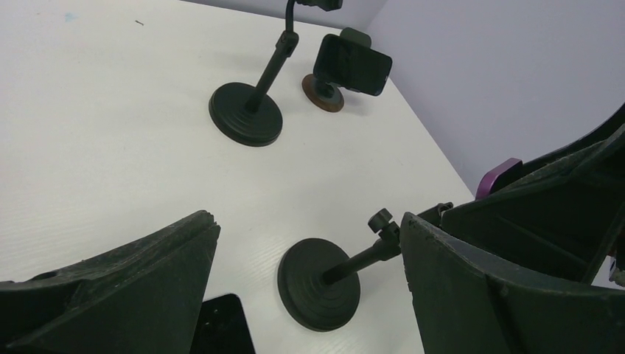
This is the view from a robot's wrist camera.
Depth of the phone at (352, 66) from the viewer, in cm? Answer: 55.2 centimetres
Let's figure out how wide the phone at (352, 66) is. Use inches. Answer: 2.9 inches
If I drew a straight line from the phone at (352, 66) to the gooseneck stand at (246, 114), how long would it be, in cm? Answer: 21.2 centimetres
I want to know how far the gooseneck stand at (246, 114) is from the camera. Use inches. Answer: 18.3 inches
